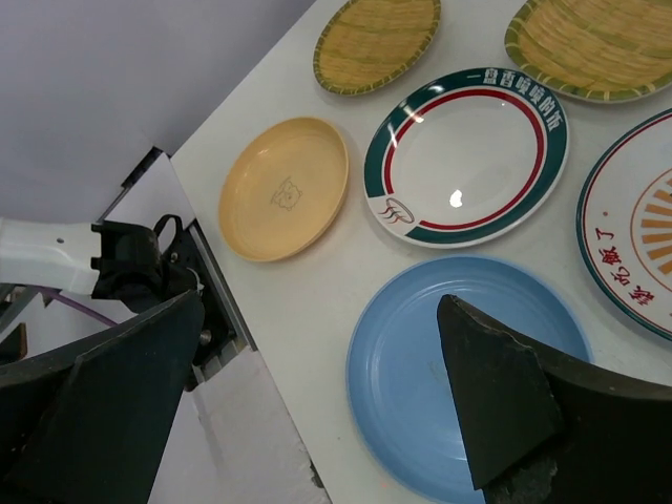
1. How far is the spot at pixel (145, 99) from me, looking through this camera, in centimetres? Roughly is fine. Number only.
67
2. How far is the spot at pixel (303, 361) from me, looking through this camera, in centimetres? Roughly is fine. Number only.
44
3. How far is the spot at pixel (310, 382) from me, looking through this camera, in centimetres? Roughly is fine. Number only.
43
4. How far is the spot at pixel (2, 334) from me, looking through this camera, in centimetres? Roughly is fine. Number only.
82
5. How far is the spot at pixel (228, 270) from me, looking through this camera, in centimetres? Roughly is fine. Number only.
54
6. How far is the spot at pixel (80, 195) from me, looking through this camera, in centimetres? Roughly is fine. Number only.
72
7. i need the depth for the spot at pixel (231, 125)
Report lengths in centimetres. Roughly is fine. Number only.
65
